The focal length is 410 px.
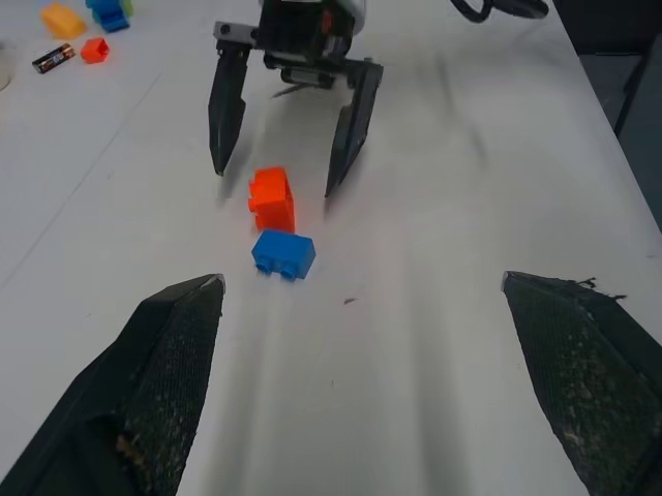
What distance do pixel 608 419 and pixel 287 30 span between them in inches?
8.91

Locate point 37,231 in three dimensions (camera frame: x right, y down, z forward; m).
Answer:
(-0.209, -0.013, 0.288)

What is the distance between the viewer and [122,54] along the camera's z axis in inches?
18.04

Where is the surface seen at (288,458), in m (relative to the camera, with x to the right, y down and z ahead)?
(-0.018, 0.091, 0.177)

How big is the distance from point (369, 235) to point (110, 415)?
201mm

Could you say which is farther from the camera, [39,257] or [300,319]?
[39,257]

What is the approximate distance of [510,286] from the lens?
0.101 metres

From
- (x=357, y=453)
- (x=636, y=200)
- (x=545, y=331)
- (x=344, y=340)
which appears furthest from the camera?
(x=636, y=200)

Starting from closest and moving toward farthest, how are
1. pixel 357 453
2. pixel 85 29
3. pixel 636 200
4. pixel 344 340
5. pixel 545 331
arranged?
pixel 545 331, pixel 357 453, pixel 344 340, pixel 636 200, pixel 85 29

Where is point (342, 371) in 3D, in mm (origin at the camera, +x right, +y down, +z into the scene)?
(6, 59, 198)

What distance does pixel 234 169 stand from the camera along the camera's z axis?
299 millimetres

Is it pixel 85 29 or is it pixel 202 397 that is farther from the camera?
pixel 85 29

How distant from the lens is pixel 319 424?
0.184 m

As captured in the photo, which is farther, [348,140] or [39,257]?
[39,257]

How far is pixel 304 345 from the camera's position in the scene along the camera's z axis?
0.685ft

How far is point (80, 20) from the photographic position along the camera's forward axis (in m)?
0.508

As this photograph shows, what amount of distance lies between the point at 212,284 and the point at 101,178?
0.910 ft

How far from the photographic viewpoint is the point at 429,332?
204 mm

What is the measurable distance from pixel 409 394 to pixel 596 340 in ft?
0.426

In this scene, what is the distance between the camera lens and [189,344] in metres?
0.080

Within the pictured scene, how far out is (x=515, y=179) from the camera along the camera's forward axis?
261mm

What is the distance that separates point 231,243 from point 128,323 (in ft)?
0.615

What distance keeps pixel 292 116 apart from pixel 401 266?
17.0 cm
